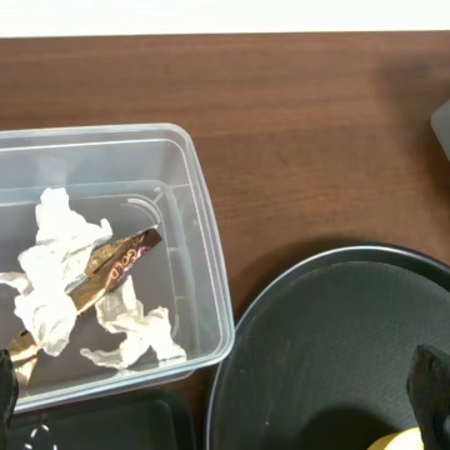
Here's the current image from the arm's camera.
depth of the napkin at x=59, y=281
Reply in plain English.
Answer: The napkin at x=59, y=281 sits about 32.5 centimetres away.
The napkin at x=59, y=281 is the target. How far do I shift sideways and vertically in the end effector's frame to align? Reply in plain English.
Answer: It's 12.5 centimetres left and 11.1 centimetres down in the gripper's frame.
